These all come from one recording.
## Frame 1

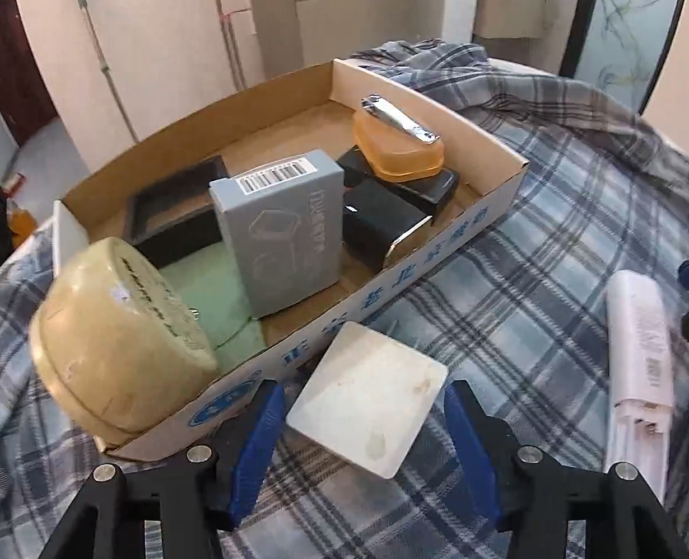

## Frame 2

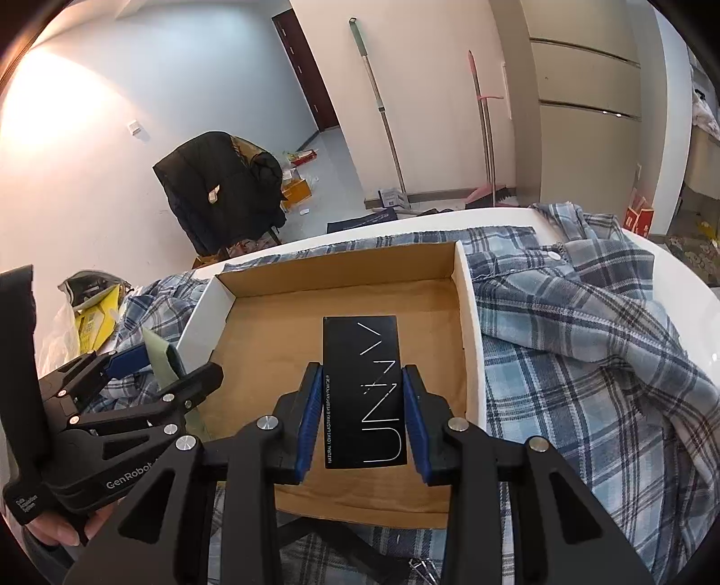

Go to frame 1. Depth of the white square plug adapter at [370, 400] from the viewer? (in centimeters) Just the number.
11.9
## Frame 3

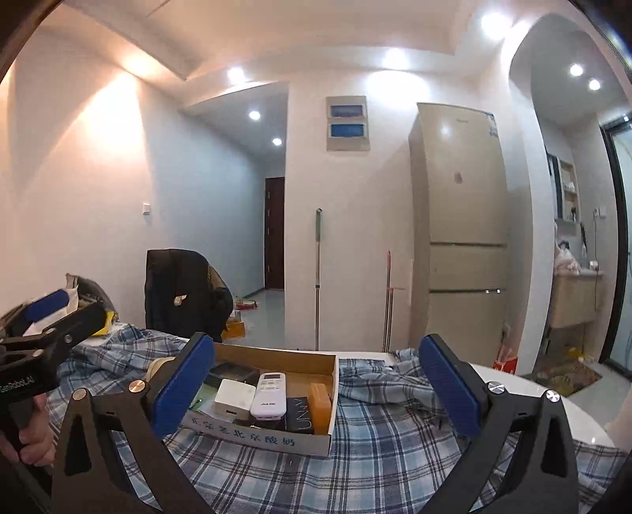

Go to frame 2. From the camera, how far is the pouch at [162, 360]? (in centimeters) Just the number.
14.3
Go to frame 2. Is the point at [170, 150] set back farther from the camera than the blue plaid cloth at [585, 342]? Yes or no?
yes
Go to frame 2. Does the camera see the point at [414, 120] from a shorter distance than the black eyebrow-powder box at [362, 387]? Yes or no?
no
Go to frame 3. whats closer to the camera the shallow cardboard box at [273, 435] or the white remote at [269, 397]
shallow cardboard box
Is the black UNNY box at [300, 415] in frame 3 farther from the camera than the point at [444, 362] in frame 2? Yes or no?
yes
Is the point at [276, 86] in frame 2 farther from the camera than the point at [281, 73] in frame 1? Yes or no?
yes
